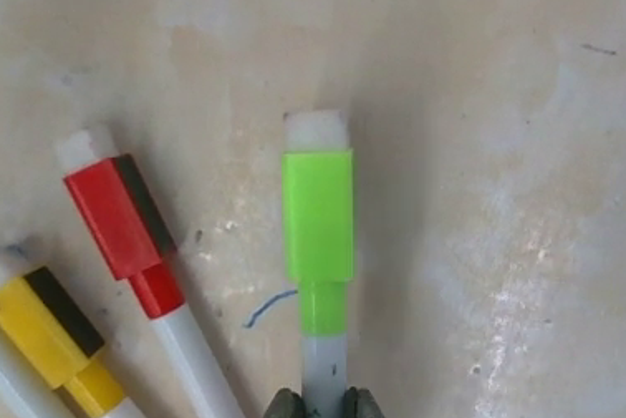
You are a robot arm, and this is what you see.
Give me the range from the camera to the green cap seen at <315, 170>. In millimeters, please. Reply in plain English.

In camera coordinates, the green cap seen at <315, 170> has a depth of 127 mm.

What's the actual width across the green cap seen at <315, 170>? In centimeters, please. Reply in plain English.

The real width of the green cap seen at <315, 170> is roughly 1.2 cm.

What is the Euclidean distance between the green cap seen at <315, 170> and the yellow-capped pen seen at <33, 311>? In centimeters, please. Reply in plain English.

The distance from the green cap seen at <315, 170> to the yellow-capped pen seen at <33, 311> is 6.9 cm.

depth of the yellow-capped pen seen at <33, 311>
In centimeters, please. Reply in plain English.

The yellow-capped pen seen at <33, 311> lies at roughly 14.9 cm from the camera.

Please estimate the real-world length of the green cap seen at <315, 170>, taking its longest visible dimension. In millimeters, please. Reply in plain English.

The length of the green cap seen at <315, 170> is about 34 mm.

